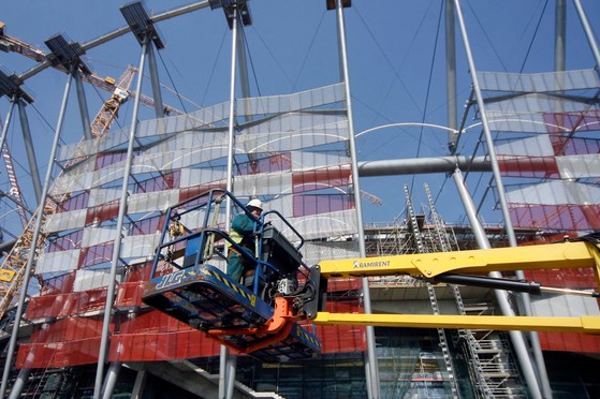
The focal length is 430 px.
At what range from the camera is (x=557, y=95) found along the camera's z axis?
77.2 ft

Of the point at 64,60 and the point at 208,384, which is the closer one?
the point at 208,384

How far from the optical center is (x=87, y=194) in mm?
26403

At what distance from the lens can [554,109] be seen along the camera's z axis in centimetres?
2327

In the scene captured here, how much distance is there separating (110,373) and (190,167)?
38.2 ft

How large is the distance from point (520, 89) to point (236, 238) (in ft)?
69.7

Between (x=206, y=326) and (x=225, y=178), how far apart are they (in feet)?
55.3

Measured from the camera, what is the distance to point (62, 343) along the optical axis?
21010 mm

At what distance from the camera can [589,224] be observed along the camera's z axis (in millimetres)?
20590

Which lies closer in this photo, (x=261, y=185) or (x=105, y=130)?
(x=261, y=185)

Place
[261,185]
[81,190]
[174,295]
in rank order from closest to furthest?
[174,295]
[261,185]
[81,190]

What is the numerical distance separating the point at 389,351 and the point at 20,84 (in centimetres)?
3371

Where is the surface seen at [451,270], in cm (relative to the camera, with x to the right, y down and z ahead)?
(210, 101, 607)

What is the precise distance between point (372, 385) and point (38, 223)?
68.7 feet

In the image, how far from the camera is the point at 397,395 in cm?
1856

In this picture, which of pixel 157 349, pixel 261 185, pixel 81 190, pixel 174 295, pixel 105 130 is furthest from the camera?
pixel 105 130

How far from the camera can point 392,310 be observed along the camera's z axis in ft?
75.3

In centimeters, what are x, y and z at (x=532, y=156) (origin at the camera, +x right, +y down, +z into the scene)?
(1141, -207, 2208)

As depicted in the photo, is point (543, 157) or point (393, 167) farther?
point (393, 167)

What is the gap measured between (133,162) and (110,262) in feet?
21.5

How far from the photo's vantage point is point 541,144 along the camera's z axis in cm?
2241

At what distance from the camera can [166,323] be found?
1991 centimetres

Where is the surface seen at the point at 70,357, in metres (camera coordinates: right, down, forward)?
(-11.67, 8.03, 20.58)
